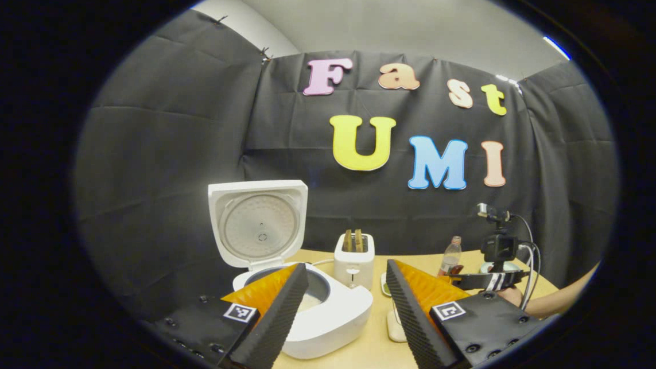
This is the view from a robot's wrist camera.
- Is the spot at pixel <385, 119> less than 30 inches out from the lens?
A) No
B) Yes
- A
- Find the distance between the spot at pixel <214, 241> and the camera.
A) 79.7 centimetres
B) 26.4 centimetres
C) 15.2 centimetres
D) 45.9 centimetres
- A
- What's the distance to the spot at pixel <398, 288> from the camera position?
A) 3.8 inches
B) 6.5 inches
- A
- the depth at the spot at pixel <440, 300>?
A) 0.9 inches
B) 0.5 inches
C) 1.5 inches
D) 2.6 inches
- D
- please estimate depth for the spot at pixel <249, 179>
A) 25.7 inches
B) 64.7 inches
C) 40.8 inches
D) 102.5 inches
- C
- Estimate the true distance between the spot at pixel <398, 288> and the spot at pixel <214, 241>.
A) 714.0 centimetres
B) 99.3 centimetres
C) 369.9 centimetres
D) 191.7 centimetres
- B
